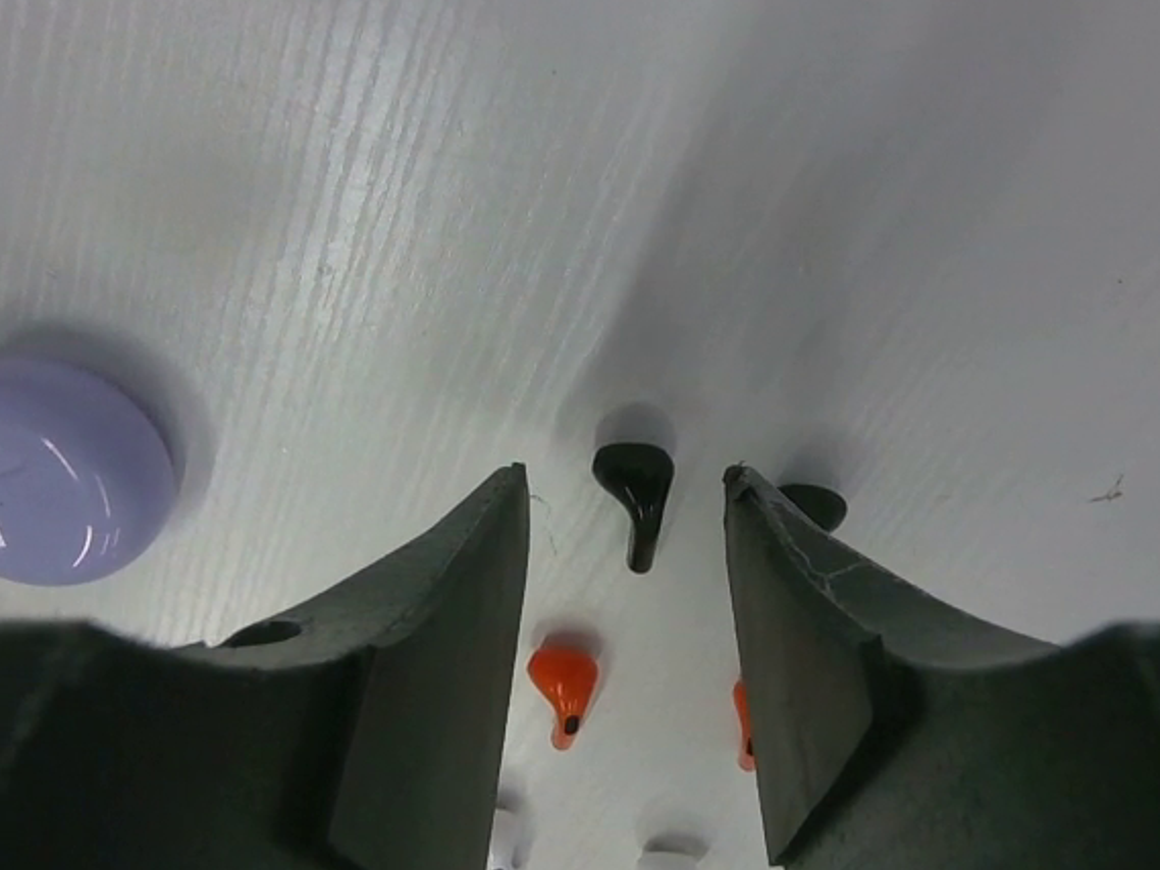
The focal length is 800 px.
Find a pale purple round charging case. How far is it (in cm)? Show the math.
Position in the image: (80, 485)
Edges: (80, 369), (80, 581)
Span in pixels = 581 − 369 = 212 px
True span ≈ 4.3 cm
Distance = focal length × true span / span in pixels = 800 × 4.3 / 212 = 16.2 cm
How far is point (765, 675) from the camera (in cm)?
10.1
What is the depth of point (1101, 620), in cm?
18.3
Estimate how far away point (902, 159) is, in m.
0.14
